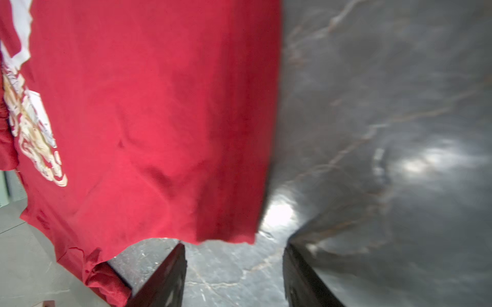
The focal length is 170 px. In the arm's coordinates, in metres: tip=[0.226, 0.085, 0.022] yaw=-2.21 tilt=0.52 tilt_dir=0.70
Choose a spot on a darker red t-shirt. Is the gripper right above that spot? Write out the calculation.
Darker red t-shirt: pixel (141, 86)
Spot straight below the gripper: (243, 237)
Error right in the picture: about -0.065 m
Error up in the picture: about 0.080 m
Picture right, in the arm's axes = (cos(yaw), sin(yaw)) = (cos(-2.21), sin(-2.21)) = (-0.597, -0.803)
Picture up, in the arm's axes = (-sin(yaw), cos(yaw)) = (0.803, -0.597)
Move = error right * picture right + error up * picture up = -0.065 * (-0.597, -0.803) + 0.080 * (0.803, -0.597) = (0.103, 0.004) m
Target = tip + move = (0.226, 0.085) + (0.103, 0.004) = (0.329, 0.089) m
Length of the move = sqrt(0.103^2 + 0.004^2) = 0.103 m
Lined up (within 0.02 m)? 0.103 >= 0.02, so no
